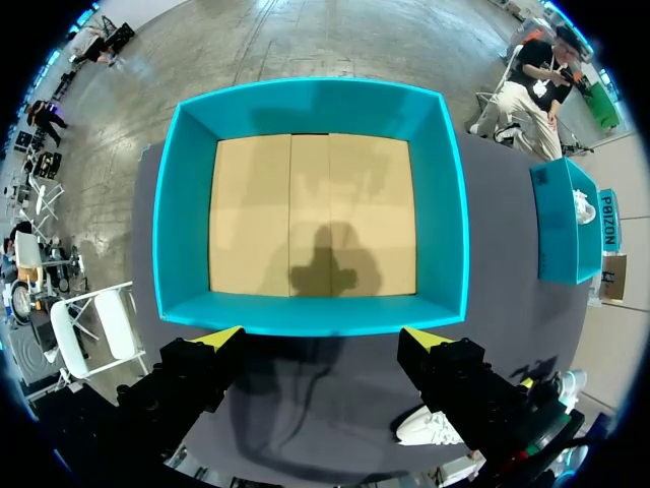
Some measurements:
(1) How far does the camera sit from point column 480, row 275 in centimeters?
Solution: about 34.6 cm
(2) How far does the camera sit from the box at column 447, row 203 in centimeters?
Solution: about 23.8 cm
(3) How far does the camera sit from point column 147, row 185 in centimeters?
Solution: about 34.2 cm
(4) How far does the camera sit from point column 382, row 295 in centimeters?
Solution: about 34.1 cm
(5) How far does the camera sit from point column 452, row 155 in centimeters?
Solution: about 20.8 cm
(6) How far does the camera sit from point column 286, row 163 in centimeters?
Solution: about 33.7 cm
